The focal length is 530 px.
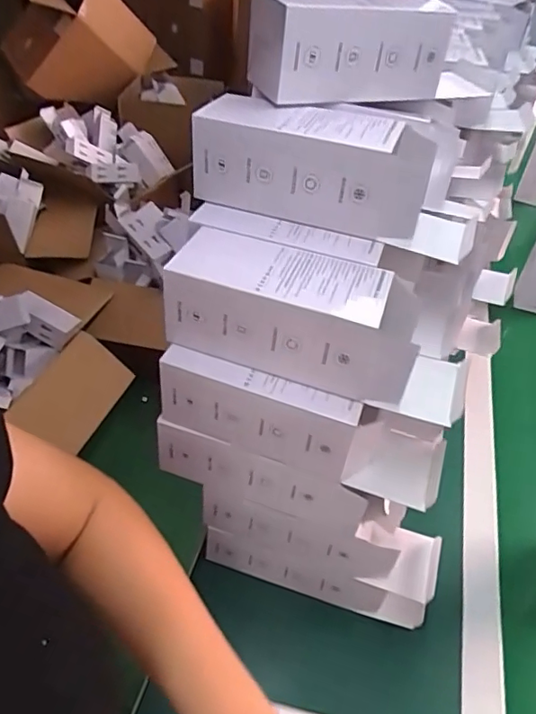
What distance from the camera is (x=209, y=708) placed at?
11.92 inches

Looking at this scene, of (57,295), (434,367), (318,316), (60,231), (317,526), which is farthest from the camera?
(60,231)

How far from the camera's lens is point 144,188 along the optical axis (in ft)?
6.785

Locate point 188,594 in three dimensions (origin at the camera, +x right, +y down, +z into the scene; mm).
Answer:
(-53, 158, 352)

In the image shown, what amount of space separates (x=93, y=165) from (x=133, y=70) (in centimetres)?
90.4

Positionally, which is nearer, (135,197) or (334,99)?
(334,99)

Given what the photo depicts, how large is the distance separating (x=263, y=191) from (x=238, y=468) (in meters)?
0.238

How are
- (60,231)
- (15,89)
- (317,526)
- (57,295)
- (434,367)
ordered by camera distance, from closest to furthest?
1. (434,367)
2. (317,526)
3. (57,295)
4. (60,231)
5. (15,89)

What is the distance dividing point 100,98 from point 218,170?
2.329 meters

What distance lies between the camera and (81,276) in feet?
5.327

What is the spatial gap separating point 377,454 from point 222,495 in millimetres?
158

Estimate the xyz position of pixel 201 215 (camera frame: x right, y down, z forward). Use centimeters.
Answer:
(-5.7, -12.1, 45.3)

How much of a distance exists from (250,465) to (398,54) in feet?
1.242

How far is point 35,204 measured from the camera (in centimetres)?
168.2

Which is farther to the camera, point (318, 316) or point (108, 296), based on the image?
point (108, 296)

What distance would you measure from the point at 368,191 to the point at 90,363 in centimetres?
118.8

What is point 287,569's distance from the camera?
552mm

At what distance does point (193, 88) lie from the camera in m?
2.459

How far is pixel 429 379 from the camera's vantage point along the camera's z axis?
428 millimetres

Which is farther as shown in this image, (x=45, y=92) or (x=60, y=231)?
(x=45, y=92)

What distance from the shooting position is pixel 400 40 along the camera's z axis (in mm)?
454

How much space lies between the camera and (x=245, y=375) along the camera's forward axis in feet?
1.374

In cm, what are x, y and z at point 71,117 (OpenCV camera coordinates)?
(-76.7, -93.6, 207.5)
